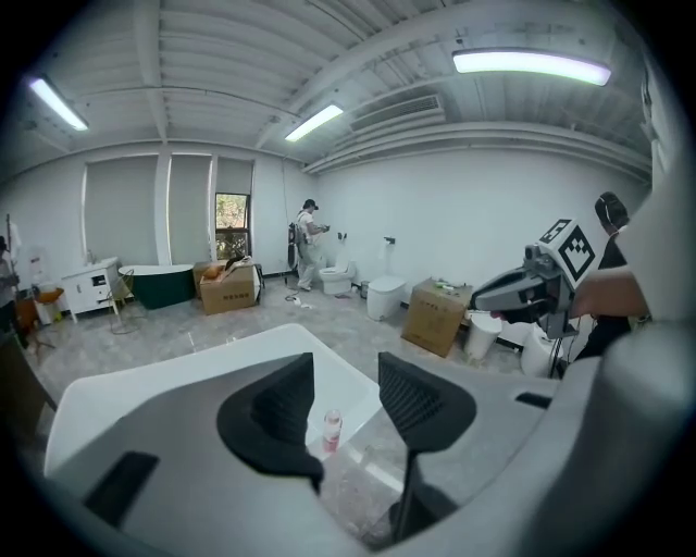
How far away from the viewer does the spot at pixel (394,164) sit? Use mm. 2454
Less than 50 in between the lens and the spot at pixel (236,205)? No.
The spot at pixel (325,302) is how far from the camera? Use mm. 2688
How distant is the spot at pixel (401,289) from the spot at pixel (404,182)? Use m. 1.750
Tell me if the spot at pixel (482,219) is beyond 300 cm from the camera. No.
